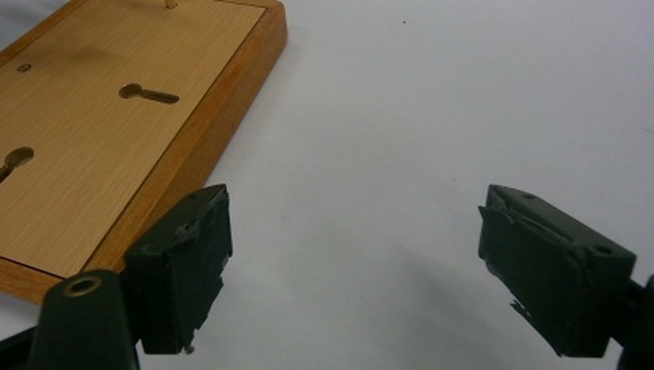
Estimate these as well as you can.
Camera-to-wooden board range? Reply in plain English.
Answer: It's roughly 14.0 cm from the lens.
